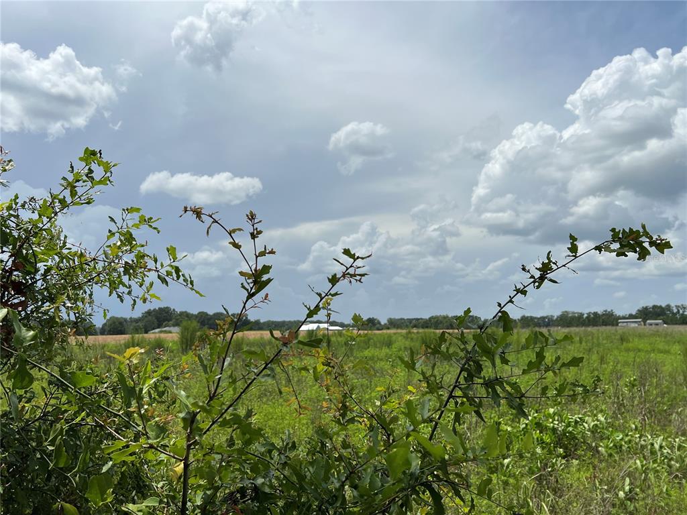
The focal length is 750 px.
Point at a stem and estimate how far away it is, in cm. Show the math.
Position in the image: (491, 320)
Endpoints: (429, 438), (606, 239)
Span in pixels = √((606 - 429)² + (438 - 239)²) = 266 px
Real span ≈ 65.0 cm
Distance from the camera = focal length × real span / span in pixels = 750 × 65.0 / 266 = 183.3 cm
